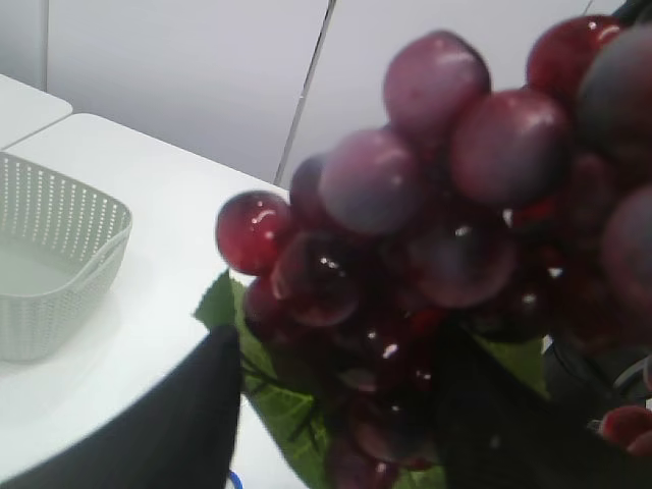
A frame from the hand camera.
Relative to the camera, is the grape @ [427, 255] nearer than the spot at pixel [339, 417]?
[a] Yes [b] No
a
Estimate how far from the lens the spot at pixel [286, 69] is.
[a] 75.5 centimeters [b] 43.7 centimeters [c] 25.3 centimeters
a
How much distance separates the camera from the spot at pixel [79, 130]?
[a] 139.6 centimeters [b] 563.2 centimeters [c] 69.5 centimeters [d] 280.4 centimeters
c
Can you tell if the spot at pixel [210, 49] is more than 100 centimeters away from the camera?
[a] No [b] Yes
a
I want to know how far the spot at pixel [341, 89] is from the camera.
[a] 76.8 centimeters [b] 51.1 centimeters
a
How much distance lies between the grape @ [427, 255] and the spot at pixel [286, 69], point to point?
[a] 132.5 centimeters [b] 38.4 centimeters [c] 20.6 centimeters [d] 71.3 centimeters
d
